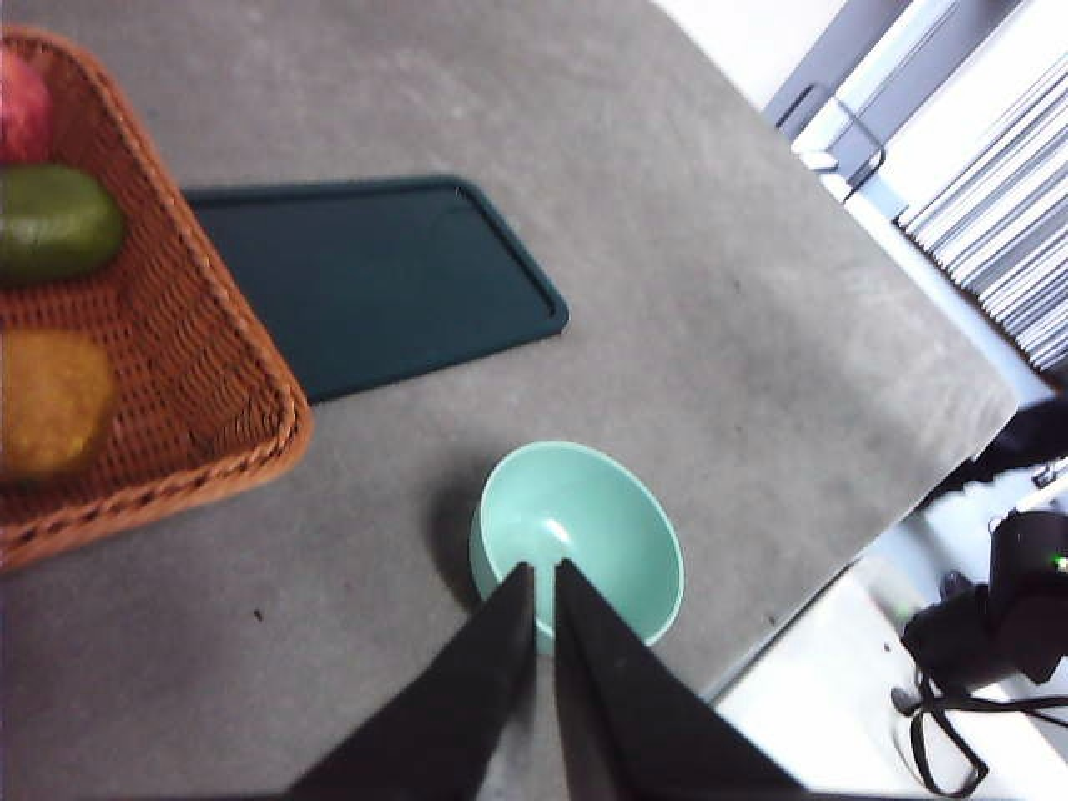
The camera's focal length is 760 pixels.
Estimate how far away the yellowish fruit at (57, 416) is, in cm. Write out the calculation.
True span ≈ 6.1 cm
Opposite edges: (56, 474), (60, 329)
Span in the image = √((60 - 56)² + (474 - 329)²) = 145 px
Distance from the camera = focal length × true span / span in the image = 760 × 6.1 / 145 = 32.0 cm
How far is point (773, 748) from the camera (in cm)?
44.2
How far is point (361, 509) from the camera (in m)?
0.40
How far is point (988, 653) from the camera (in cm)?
49.3
